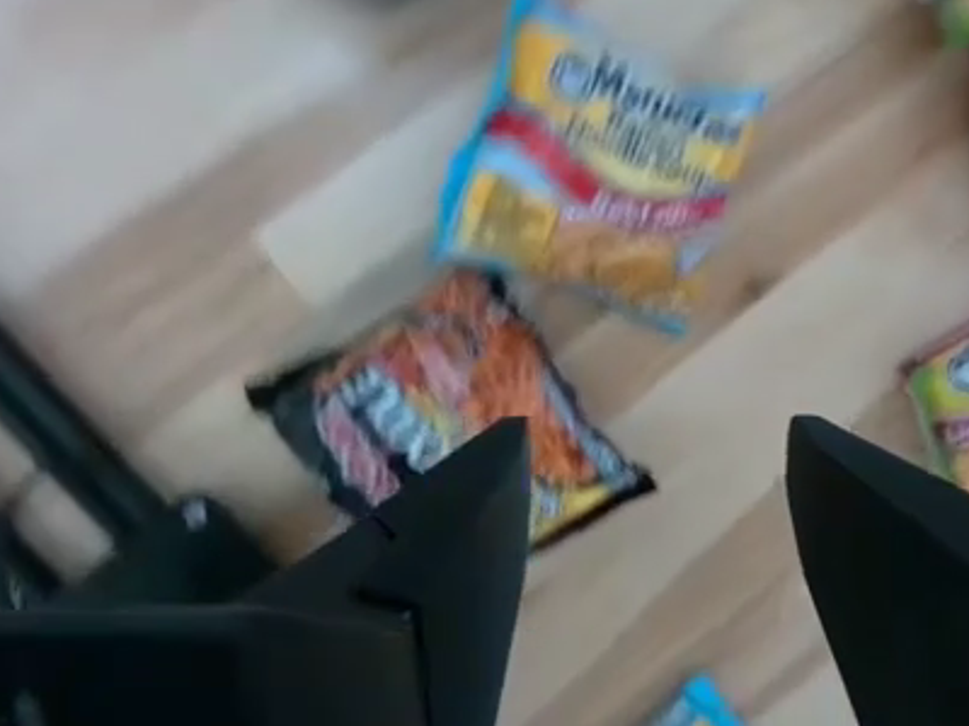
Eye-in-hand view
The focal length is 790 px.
(1) In the direction the gripper is pointing, how far off is the Lime Chili Shrimp packet at x=604, y=153?
Solution: Along where the gripper points, the separation between its tips and the Lime Chili Shrimp packet at x=604, y=153 is 24.4 cm.
(2) To center the Lime Chili Shrimp packet at x=604, y=153 on the gripper's axis, what sideways and vertical motion is required?
Solution: Aligning the claw with the Lime Chili Shrimp packet at x=604, y=153 in the gripper's own frame takes 0.3 cm left and 0.6 cm up.
